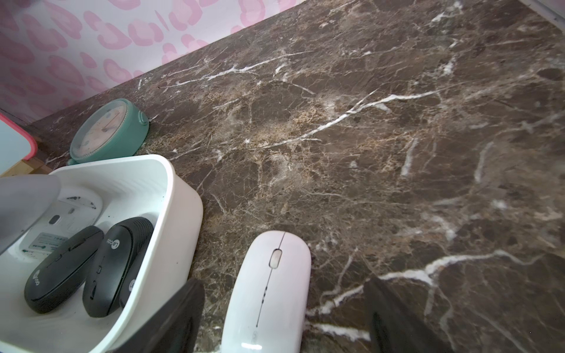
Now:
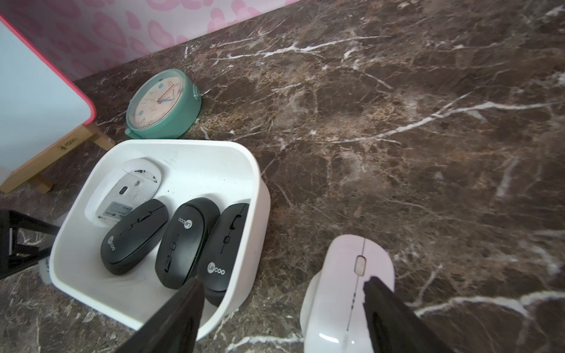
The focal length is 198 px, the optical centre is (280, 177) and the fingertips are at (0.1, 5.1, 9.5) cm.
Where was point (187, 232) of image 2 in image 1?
[113, 252]
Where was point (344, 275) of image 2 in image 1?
[258, 271]
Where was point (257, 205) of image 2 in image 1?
[169, 209]
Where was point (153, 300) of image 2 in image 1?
[80, 335]
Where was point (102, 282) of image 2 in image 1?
[24, 324]
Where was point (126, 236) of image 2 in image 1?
[53, 268]
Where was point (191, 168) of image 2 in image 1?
[129, 189]
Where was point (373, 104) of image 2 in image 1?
[298, 109]
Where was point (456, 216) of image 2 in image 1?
[368, 199]
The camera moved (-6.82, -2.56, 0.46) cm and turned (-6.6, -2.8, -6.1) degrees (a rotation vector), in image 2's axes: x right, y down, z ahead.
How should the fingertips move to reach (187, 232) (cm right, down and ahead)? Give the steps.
Same point in image 1: (113, 252)
Lens distortion: small
Without the rotation = (113, 252) rotated by (6.6, 2.8, 6.1) degrees = (128, 208)
Disparity in x = 128 - 187 = -59 px
Pixels from centre = 128 - 280 = -152 px
Depth = (focal length × move right - pixels from centre × move ahead) / disparity = (198 × (-6.82) - (-152) × 0.46) / (-59) = (-1350.36 - (-69.92)) / (-59) = -1280.44 / (-59) = 21.7 cm
Right of the camera ≈ -10.2 cm
Down from the camera ≈ 5.6 cm
Offset = (right, down, depth) - fingertips = (-10.2, 5.6, 21.7) - (0.1, 5.1, 9.5) = (-10.3, 0.5, 12.2) cm
Between the fingers? no
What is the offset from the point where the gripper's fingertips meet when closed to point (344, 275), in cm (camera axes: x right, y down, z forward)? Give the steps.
Same point in image 1: (258, 271)
Lens distortion: small
Without the rotation = (258, 271) rotated by (6.6, 2.8, 6.1) degrees = (260, 242)
Disparity in x = 260 - 344 = -84 px
Pixels from centre = 260 - 280 = -20 px
Depth = (focal length × move right - pixels from centre × move ahead) / disparity = (198 × (-6.82) - (-20) × 0.46) / (-84) = (-1350.36 - (-9.2)) / (-84) = -1341.16 / (-84) = 16.0 cm
Right of the camera ≈ 5.2 cm
Down from the camera ≈ 7.4 cm
Offset = (right, down, depth) - fingertips = (5.2, 7.4, 16.0) - (0.1, 5.1, 9.5) = (5.1, 2.3, 6.5) cm
Between the fingers? no
